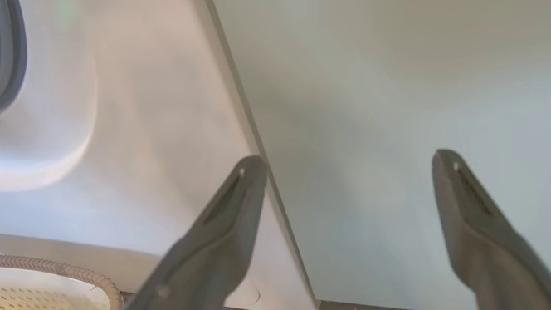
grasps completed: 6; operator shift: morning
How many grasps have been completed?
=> 6 grasps
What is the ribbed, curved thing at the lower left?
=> It looks like a flexible hose or tube.
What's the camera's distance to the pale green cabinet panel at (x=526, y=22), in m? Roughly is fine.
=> From where the picture was taken, the pale green cabinet panel at (x=526, y=22) is about 0.17 m away.
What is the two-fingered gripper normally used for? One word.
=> Grasping
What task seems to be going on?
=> The open gripper is facing a plain pale panel, but no clear task can be made out.
